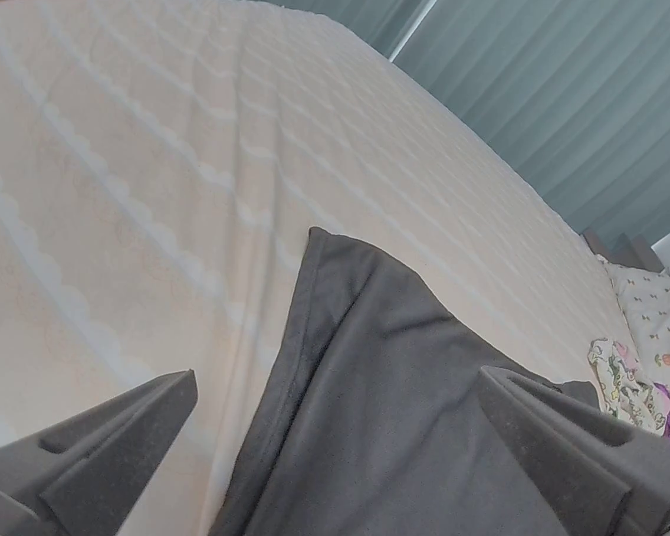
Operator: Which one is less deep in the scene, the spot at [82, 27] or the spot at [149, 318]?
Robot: the spot at [149, 318]
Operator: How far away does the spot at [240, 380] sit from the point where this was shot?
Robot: 18.0 cm
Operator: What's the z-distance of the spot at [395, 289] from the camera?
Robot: 27.9 cm
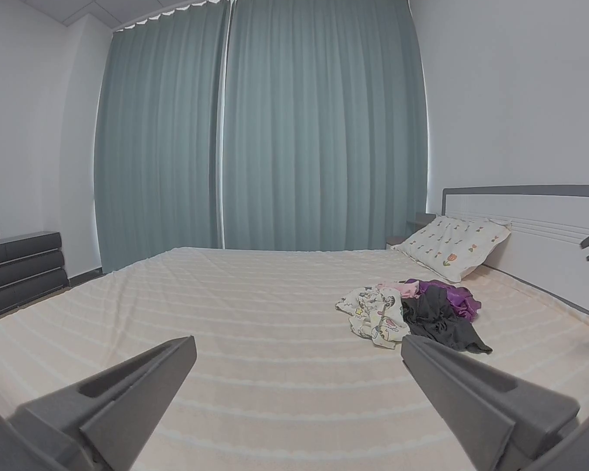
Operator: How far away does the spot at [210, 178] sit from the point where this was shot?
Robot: 186.1 cm
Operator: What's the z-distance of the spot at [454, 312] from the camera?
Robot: 57.9 cm
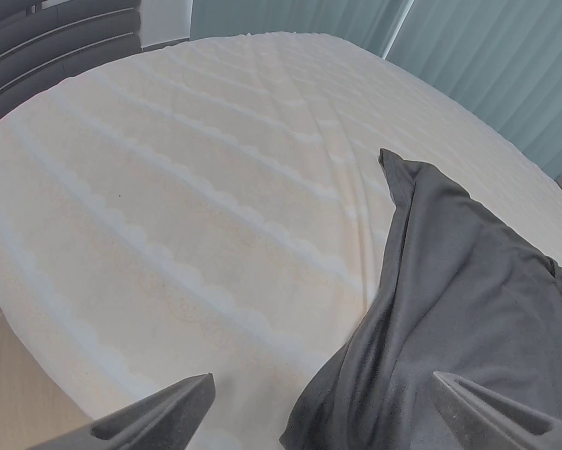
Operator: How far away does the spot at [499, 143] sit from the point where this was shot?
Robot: 73.1 cm
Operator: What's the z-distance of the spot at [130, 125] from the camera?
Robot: 27.1 cm
